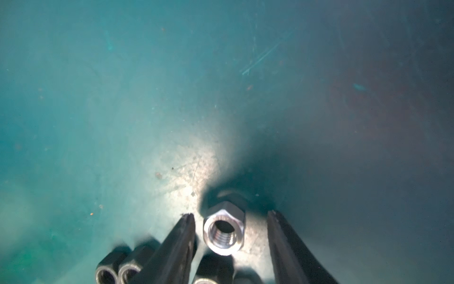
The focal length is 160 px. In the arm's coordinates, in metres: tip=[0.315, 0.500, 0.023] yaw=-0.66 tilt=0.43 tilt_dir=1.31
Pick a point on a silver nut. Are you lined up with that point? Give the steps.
Silver nut: at (224, 232)
Going straight down, the gripper lands at: (234, 230)
Error right in the picture ≈ -0.007 m
Error up in the picture ≈ -0.003 m
Picture right, in the arm's axes = (cos(yaw), sin(yaw)) = (cos(-0.66), sin(-0.66)) = (0.790, -0.613)
Picture up, in the arm's axes = (-sin(yaw), cos(yaw)) = (0.613, 0.790)
Move = error right · picture right + error up · picture up = -0.007 · (0.790, -0.613) + (-0.003) · (0.613, 0.790) = (-0.007, 0.002) m
Goal = tip + move = (0.315, 0.500) + (-0.007, 0.002) = (0.308, 0.502) m
Distance to move = √((-0.007)² + 0.002²) = 0.007 m
Lined up (within 0.02 m)? 0.007 < 0.02, so yes
